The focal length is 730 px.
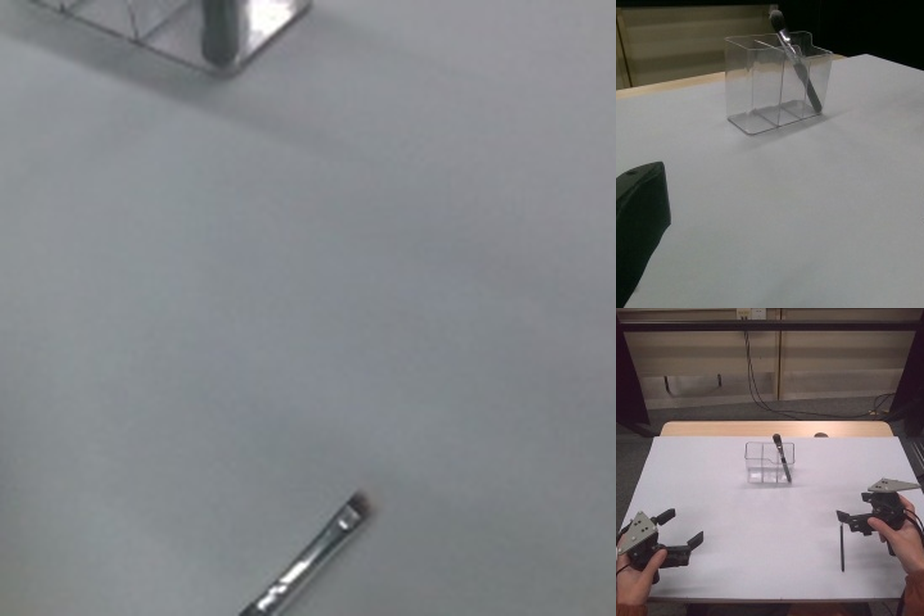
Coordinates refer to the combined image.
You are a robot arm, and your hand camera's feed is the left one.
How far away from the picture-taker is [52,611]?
0.157m

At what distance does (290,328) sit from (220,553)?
0.209ft

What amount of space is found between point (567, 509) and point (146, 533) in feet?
0.316

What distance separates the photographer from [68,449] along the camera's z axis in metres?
0.180

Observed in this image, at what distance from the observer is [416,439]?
0.180 meters

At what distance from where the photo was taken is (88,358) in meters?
0.196

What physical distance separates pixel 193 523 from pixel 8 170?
0.142 meters

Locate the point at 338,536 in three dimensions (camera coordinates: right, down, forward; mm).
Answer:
(7, 52, 166)

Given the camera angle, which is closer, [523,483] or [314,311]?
[523,483]

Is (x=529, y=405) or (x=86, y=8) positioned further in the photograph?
(x=86, y=8)

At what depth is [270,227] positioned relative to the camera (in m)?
0.222

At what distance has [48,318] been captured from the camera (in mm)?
204

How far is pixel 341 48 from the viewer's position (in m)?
0.272

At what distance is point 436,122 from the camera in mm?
247

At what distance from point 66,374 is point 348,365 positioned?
0.076m

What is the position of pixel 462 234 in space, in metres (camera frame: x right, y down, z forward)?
(0.045, -0.021, 0.219)

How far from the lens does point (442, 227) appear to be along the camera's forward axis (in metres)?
0.220

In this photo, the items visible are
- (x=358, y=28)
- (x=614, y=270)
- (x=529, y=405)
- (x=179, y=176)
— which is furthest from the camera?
(x=358, y=28)

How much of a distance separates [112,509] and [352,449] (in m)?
0.059

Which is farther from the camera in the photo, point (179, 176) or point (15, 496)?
point (179, 176)

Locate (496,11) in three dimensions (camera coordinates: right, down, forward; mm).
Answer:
(70, -111, 281)

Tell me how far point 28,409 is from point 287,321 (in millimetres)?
73

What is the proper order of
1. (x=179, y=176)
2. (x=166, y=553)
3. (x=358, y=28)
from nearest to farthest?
(x=166, y=553), (x=179, y=176), (x=358, y=28)
